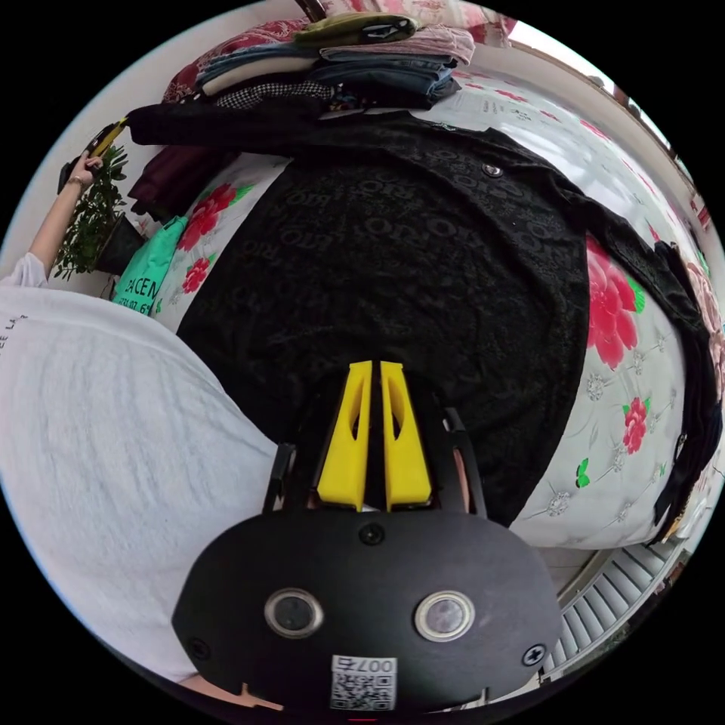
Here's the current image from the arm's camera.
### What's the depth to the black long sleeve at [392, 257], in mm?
Looks like 253 mm.

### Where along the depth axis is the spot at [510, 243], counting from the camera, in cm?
Estimated at 21.8 cm.

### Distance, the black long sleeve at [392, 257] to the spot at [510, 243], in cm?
It comes to 16.8 cm.

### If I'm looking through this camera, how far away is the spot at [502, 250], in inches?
Roughly 8.7 in.

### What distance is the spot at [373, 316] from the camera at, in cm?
Looks like 24.8 cm.

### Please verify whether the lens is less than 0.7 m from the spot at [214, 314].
yes

